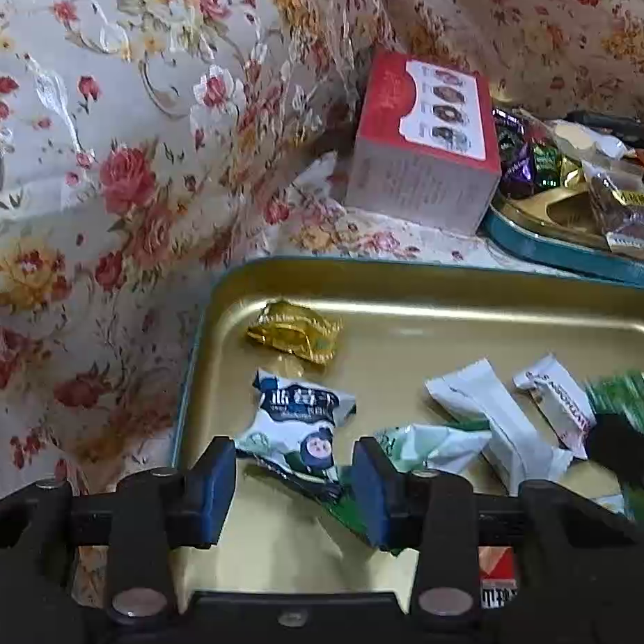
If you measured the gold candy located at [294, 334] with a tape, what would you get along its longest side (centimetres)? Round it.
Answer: Estimated 5 centimetres.
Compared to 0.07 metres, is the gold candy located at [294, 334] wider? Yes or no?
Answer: No.
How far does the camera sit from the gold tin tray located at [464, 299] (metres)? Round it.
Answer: Somewhere near 0.30 metres.
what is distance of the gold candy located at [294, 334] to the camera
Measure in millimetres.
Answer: Somewhere near 273 millimetres.
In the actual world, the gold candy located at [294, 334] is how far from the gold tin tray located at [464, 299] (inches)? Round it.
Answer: They're about 4 inches apart.
